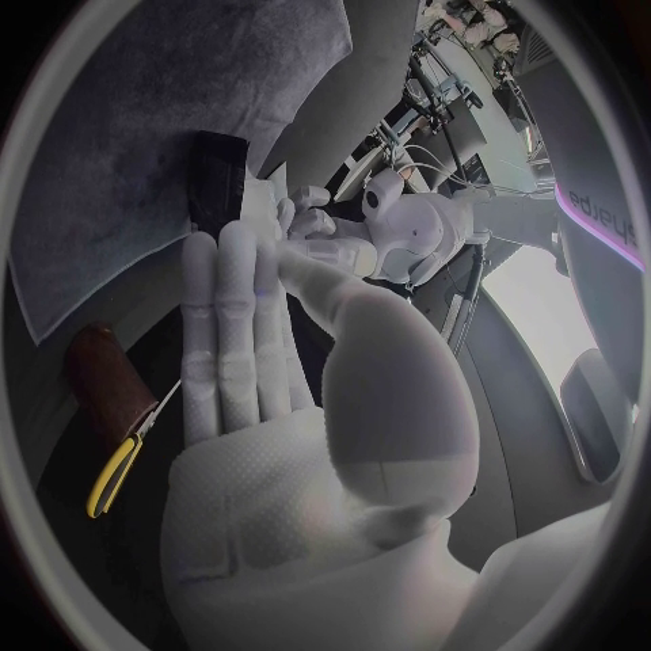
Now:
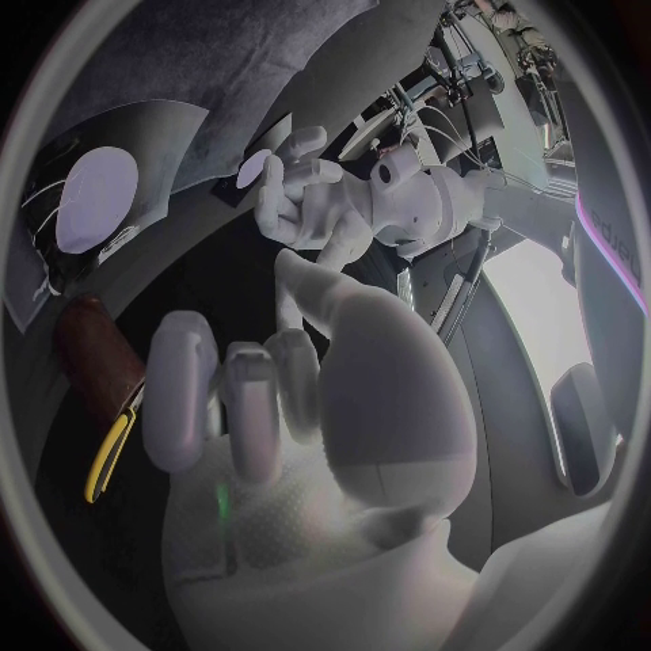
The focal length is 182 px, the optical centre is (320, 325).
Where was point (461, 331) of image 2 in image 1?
[466, 348]
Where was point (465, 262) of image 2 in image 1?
[463, 281]
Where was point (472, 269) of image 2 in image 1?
[470, 286]
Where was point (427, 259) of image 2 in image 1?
[428, 287]
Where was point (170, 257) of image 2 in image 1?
[179, 296]
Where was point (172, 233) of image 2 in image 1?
[182, 274]
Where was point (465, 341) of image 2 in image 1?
[473, 359]
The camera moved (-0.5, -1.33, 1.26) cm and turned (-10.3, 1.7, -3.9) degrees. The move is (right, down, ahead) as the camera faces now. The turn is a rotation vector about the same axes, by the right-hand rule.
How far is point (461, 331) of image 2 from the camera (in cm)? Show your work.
Same point in image 1: (466, 348)
Lens distortion: too large to triangulate
Estimated depth ≈ 149.3 cm
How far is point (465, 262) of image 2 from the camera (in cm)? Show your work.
Same point in image 1: (463, 281)
Lens distortion: too large to triangulate
Estimated depth ≈ 181.1 cm
